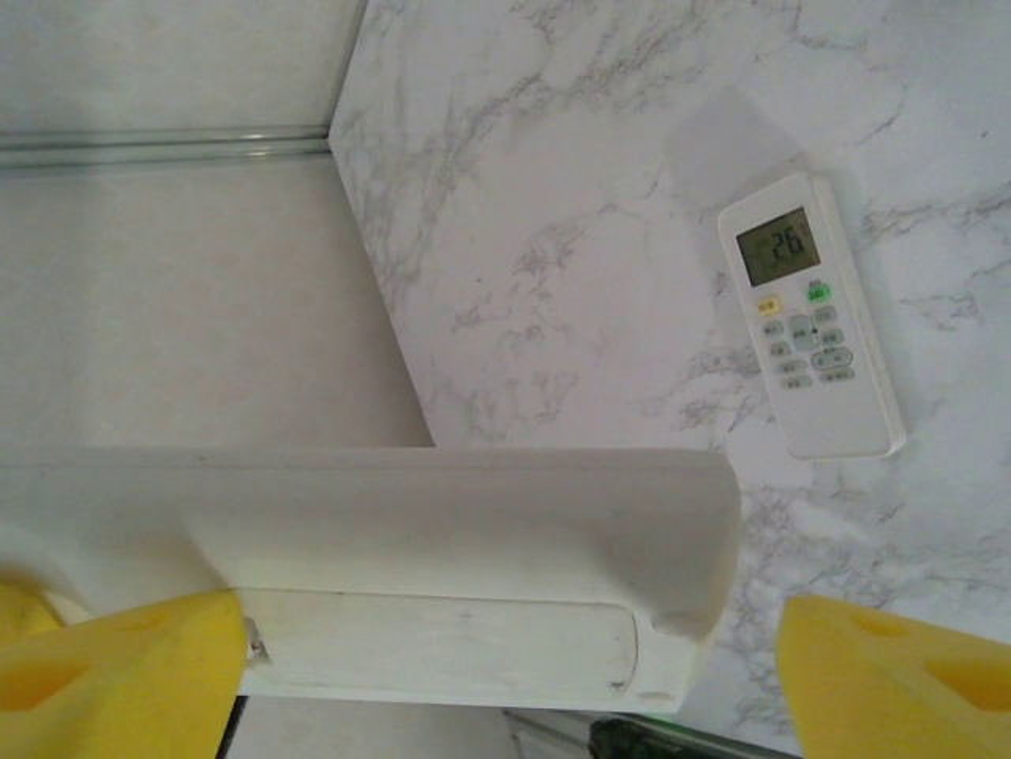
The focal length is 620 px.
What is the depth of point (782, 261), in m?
0.286
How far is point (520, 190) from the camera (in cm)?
47.2
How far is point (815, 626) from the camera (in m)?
0.081
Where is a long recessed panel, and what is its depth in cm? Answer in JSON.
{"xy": [443, 641], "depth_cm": 9.1}
